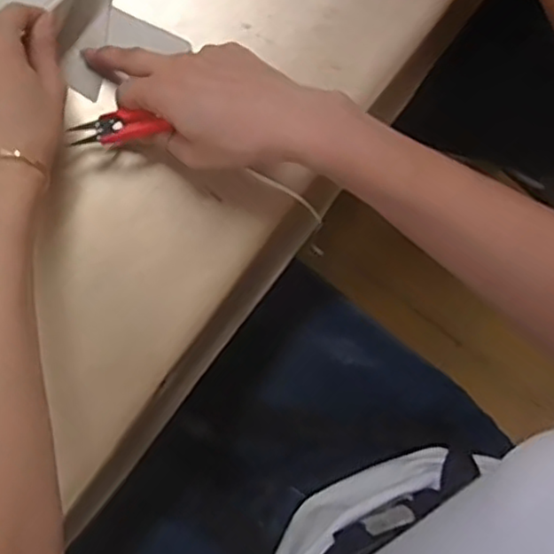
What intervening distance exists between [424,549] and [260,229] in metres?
0.22

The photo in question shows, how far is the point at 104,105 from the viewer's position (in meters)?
0.44

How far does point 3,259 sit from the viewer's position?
0.35 m

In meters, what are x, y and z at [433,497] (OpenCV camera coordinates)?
(0.092, 0.135, 0.483)

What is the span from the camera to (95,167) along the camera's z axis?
44.5 centimetres

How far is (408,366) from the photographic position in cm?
59.4

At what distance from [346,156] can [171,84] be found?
10.9 cm

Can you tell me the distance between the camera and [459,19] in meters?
0.49

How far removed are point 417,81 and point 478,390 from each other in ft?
1.30

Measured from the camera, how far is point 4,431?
1.032 ft

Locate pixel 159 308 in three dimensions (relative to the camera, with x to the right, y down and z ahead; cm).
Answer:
(-7.8, 2.0, 44.0)

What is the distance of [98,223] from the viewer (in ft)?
1.42

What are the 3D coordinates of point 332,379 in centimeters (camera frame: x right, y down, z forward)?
(3.8, 7.8, 58.0)

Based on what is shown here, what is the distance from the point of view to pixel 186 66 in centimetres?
39.4

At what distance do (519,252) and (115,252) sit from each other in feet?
0.76

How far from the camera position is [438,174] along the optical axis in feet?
1.28
